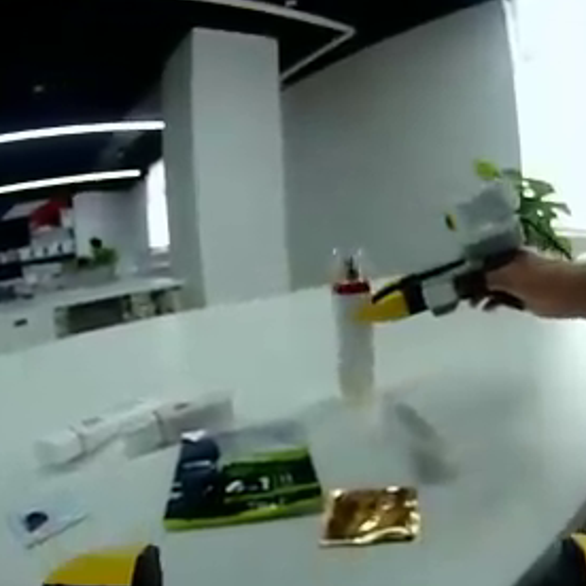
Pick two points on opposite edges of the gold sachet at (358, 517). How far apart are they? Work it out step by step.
Actual size ≈ 6.4 cm
Opposite edges: (323, 520), (419, 512)
Size in pixels = √((419 - 323)² + (520 - 512)²) = 96 px
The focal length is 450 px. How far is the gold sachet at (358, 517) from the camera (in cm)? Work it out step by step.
Distance from the camera = focal length × actual size / size in pixels = 450 × 6.4 / 96 = 30.0 cm
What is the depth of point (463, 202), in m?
0.428
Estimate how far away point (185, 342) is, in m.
0.852
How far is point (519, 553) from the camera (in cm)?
23.5
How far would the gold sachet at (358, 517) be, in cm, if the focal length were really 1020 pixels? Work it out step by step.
Distance from the camera = focal length × actual size / size in pixels = 1020 × 6.4 / 96 = 68.0 cm
